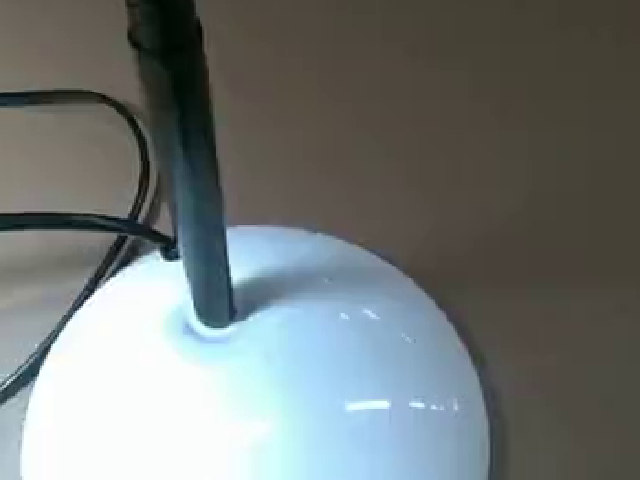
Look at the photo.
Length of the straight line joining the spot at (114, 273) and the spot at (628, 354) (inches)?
6.9 in.

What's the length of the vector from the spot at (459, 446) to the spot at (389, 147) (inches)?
4.6 in.

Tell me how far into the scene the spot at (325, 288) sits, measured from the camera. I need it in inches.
8.9 in.

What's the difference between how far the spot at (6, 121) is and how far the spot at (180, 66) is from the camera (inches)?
6.1 in.

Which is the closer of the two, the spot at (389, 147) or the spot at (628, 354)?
The spot at (628, 354).

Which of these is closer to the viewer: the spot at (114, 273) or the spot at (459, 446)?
The spot at (459, 446).

